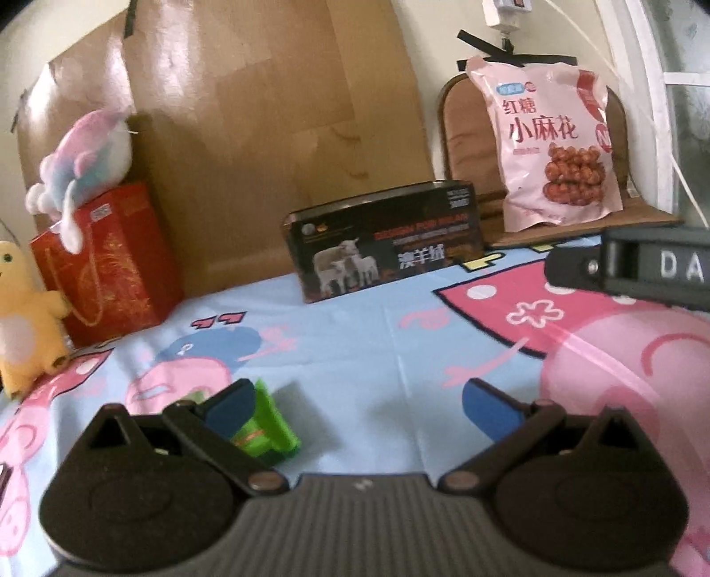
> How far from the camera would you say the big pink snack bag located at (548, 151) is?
32.1 centimeters
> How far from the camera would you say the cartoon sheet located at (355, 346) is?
23.6 centimeters
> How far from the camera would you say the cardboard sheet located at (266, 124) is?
38.2 centimeters
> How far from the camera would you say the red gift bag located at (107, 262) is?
33.5 centimeters
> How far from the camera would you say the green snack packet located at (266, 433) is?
15.3 centimeters
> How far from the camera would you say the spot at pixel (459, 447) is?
13.9 centimeters
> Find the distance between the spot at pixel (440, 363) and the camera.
19.7 centimeters
